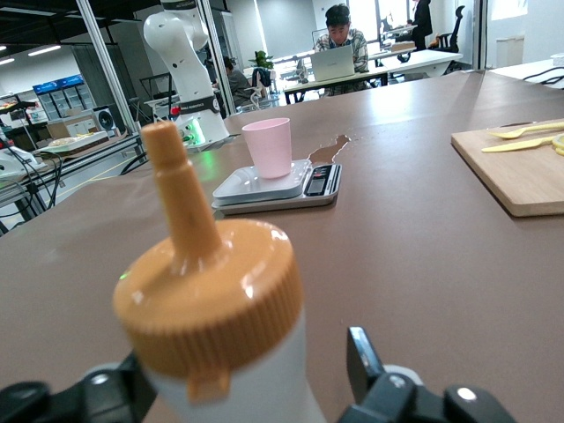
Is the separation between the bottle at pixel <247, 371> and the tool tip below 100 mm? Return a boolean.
true
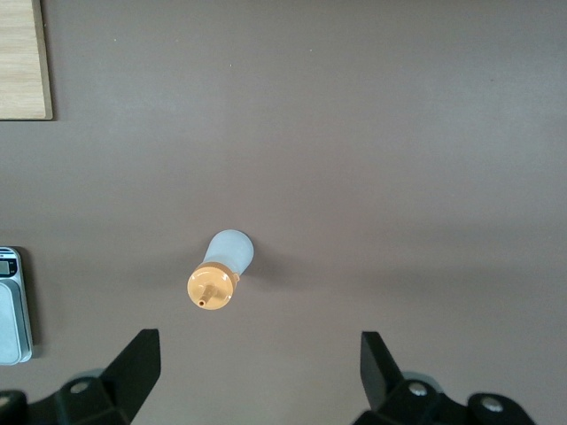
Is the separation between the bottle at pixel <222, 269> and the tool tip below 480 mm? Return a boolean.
true
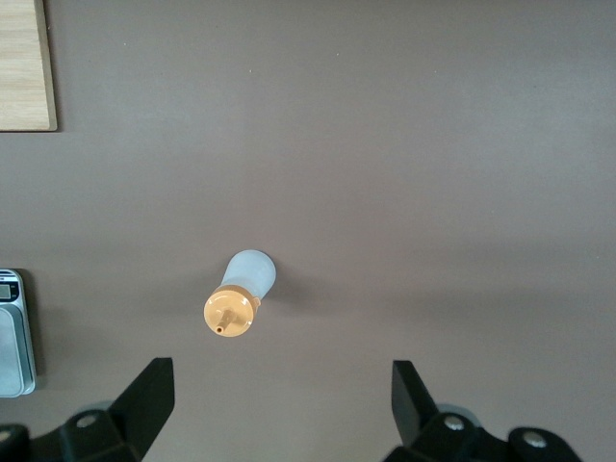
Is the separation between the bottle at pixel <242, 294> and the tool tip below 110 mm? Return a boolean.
false
